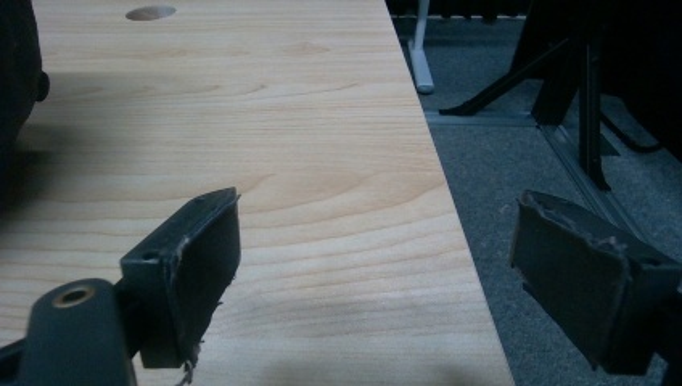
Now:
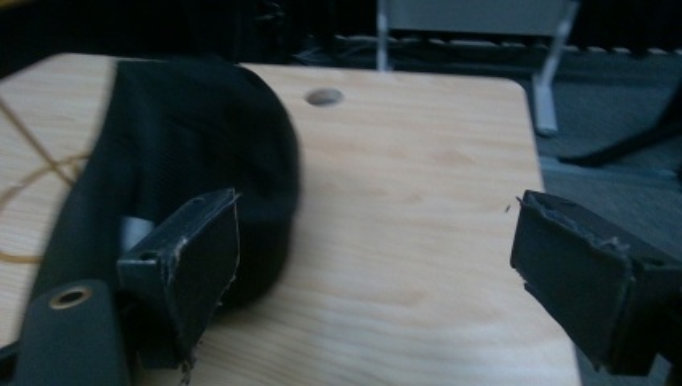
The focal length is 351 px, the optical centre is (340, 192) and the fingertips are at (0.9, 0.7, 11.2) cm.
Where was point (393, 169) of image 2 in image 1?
[232, 65]
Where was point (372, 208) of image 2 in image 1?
[201, 103]
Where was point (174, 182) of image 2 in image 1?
out of view
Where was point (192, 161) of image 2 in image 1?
out of view
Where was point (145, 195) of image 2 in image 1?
out of view
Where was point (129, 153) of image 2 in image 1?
out of view
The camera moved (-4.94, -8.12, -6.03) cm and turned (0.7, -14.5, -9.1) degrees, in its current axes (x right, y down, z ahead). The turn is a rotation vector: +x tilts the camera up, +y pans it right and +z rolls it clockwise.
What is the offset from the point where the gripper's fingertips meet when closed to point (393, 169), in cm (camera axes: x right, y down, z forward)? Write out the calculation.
In image 1: (232, 65)
Lens distortion: small
Corrected for the turn = (232, 65) rotated by (-0.7, 14.5, 9.1) degrees = (344, 66)
Disparity in y = 66 - 169 = -103 px
Pixels from centre = 66 - 192 = -126 px
Depth = (focal length * move down - pixels from centre * move ahead) / disparity = (351 * (-8.12) - (-126) * (-6.03)) / (-103) = (-2850.12 - 759.78) / (-103) = -3609.9 / (-103) = 35.0 cm
Right of the camera = (x - centre x) * depth / focal length = (393 - 340) * 35.0 / 351 = 5.3 cm
Down from the camera = (y - centre y) * depth / focal length = (169 - 192) * 35.0 / 351 = -2.3 cm
Offset = (right, down, depth) - fingertips = (5.3, -2.3, 35.0) - (0.9, 0.7, 11.2) = (4.4, -3.0, 23.8) cm
Is that point where the fingertips would close? no
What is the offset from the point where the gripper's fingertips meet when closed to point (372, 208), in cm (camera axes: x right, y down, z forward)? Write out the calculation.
In image 1: (201, 103)
Lens distortion: small
Corrected for the turn = (201, 103) rotated by (-0.7, 14.5, 9.1) degrees = (310, 100)
Disparity in y = 100 - 208 = -108 px
Pixels from centre = 100 - 192 = -92 px
Depth = (focal length * move down - pixels from centre * move ahead) / disparity = (351 * (-8.12) - (-92) * (-6.03)) / (-108) = (-2850.12 - 554.76) / (-108) = -3404.88 / (-108) = 31.5 cm
Right of the camera = (x - centre x) * depth / focal length = (372 - 340) * 31.5 / 351 = 2.9 cm
Down from the camera = (y - centre y) * depth / focal length = (208 - 192) * 31.5 / 351 = 1.4 cm
Offset = (right, down, depth) - fingertips = (2.9, 1.4, 31.5) - (0.9, 0.7, 11.2) = (2.0, 0.7, 20.3) cm
Is that point where the fingertips would close? no
